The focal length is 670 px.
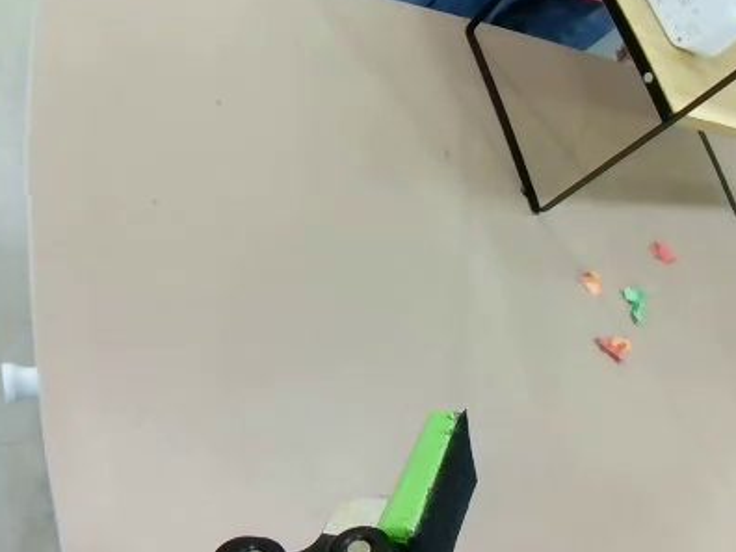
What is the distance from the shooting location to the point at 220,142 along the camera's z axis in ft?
1.68

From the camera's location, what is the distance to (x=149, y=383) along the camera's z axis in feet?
1.25

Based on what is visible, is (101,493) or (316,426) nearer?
(101,493)

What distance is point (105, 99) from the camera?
450mm

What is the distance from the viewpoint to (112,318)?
1.258 feet

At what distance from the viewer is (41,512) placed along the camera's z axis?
1.04 m

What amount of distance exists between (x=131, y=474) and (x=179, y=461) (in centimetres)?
3.3

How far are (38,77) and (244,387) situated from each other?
261 mm

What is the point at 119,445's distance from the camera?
351mm

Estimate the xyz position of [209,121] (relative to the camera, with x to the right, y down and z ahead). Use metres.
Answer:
(-0.126, -0.121, 0.510)

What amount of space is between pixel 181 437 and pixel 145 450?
2.6cm

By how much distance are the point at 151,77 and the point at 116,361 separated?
236 mm

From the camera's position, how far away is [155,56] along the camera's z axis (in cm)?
50.0

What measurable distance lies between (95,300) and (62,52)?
0.654ft

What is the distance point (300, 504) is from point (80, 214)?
0.23 meters

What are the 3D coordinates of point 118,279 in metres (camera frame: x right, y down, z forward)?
(-0.156, 0.003, 0.399)

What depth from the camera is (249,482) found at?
39.9 centimetres

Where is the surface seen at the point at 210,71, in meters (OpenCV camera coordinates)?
(-0.132, -0.170, 0.532)

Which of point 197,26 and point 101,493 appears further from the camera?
point 197,26

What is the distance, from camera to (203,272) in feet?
1.47
